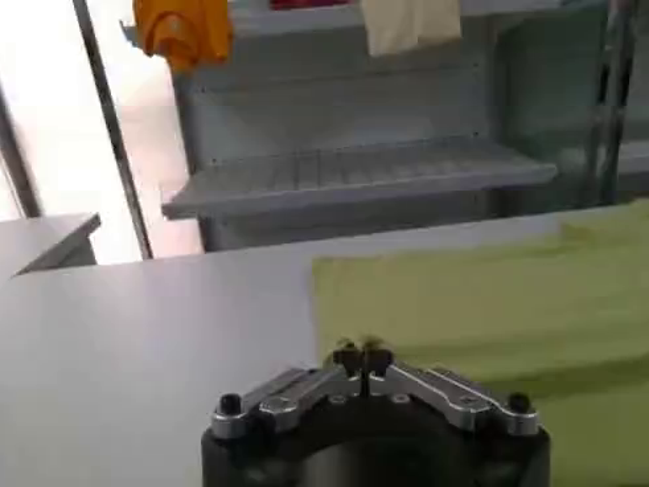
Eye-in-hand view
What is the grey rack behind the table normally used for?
Storing or displaying items
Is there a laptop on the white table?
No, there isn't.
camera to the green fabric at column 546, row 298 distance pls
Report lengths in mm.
360 millimetres.
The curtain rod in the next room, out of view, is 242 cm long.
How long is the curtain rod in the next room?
242 cm
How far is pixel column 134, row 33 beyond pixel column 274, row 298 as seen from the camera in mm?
464 millimetres.
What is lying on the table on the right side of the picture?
It is a piece of yellow-green fabric.
